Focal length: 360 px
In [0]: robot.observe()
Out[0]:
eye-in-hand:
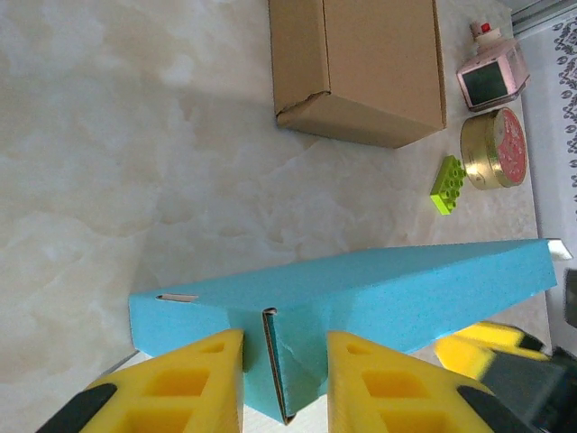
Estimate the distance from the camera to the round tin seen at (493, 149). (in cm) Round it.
41 centimeters
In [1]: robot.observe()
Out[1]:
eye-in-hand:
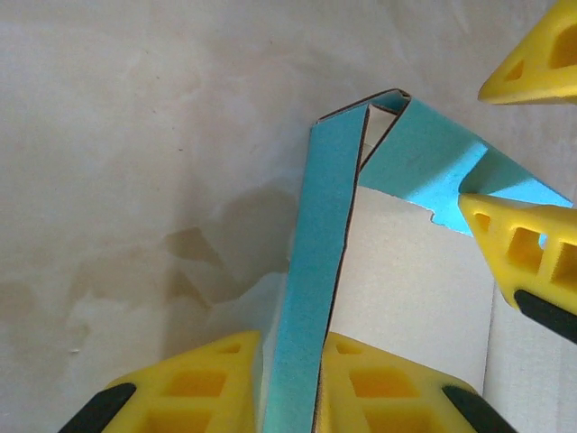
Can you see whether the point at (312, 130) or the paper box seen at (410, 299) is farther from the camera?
the paper box seen at (410, 299)
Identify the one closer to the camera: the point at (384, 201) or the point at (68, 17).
the point at (68, 17)
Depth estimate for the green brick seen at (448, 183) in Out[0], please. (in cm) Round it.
38 centimeters
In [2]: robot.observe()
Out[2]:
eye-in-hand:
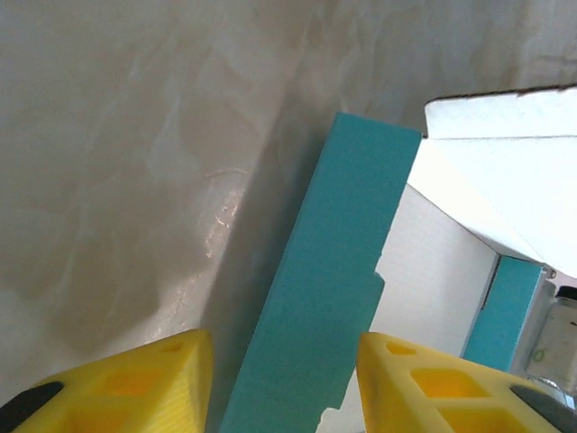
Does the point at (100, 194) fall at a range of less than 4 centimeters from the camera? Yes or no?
no
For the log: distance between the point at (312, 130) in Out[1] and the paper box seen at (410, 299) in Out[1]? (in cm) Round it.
8 centimeters
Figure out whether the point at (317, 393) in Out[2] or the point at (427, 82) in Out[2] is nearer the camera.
the point at (317, 393) in Out[2]
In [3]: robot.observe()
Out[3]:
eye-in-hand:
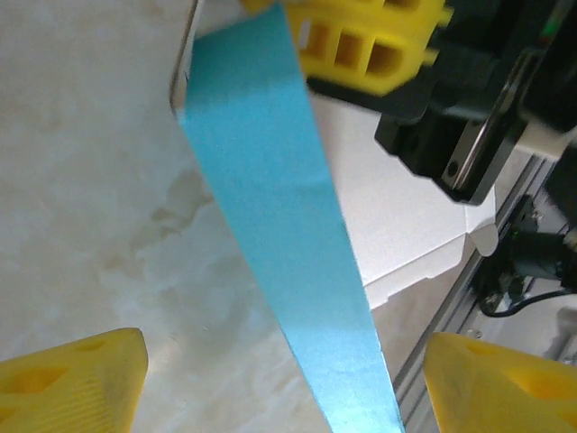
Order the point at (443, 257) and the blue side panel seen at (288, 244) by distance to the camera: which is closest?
the blue side panel seen at (288, 244)
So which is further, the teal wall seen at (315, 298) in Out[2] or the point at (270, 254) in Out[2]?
the point at (270, 254) in Out[2]
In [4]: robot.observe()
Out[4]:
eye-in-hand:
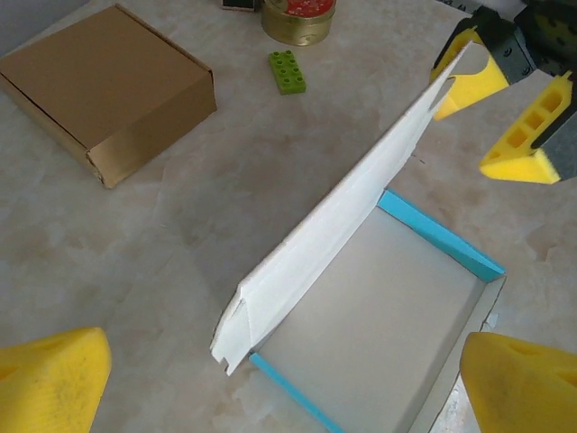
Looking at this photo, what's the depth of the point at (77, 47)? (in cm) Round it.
36 centimeters
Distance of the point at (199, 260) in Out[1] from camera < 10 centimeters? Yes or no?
yes
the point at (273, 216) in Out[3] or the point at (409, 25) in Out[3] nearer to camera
the point at (273, 216) in Out[3]
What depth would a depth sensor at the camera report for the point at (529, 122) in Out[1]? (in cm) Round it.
20 centimeters
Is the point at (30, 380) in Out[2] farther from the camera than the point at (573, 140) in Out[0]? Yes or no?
no
